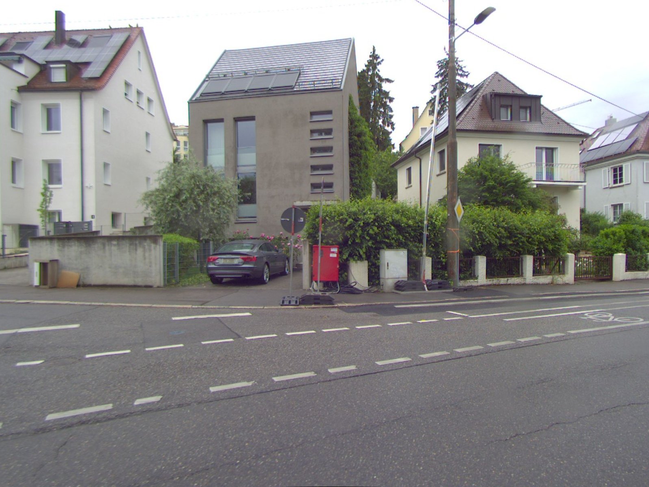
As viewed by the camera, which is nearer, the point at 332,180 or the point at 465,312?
the point at 465,312

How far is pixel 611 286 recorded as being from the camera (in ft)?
47.1

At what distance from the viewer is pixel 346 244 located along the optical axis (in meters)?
12.0

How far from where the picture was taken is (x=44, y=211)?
68.1ft

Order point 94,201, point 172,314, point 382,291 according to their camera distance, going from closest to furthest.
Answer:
point 172,314
point 382,291
point 94,201

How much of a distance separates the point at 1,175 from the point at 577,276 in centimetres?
2869

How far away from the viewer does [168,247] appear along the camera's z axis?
1299cm

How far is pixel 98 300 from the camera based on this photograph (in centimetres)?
917

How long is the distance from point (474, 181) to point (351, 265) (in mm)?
10783

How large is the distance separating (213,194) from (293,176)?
16.0 ft

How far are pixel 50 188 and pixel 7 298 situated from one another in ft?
53.5

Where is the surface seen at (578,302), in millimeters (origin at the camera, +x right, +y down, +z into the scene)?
(6539, 1471, 10125)

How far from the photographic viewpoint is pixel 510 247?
1467cm

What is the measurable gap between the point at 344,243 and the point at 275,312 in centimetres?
431

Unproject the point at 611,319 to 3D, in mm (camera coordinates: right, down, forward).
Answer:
(5793, 1481, 7905)

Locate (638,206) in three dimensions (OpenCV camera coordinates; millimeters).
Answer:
(24867, -2793, 31071)

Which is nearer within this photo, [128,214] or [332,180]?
[332,180]

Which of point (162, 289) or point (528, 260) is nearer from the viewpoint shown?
point (162, 289)

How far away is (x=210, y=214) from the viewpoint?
1544cm

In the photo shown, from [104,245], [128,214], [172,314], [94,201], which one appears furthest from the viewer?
[128,214]

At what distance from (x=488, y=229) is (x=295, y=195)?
9.10m

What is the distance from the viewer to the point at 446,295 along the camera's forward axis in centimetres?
1093

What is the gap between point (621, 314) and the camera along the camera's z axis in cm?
850
